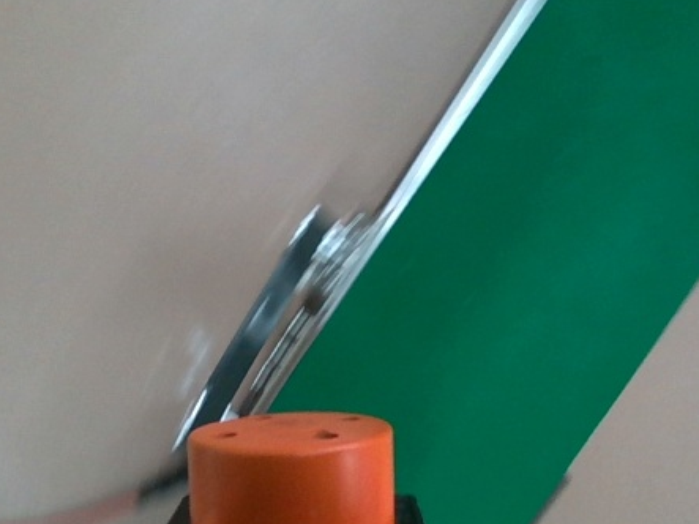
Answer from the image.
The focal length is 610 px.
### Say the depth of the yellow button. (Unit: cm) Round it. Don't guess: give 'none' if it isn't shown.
none

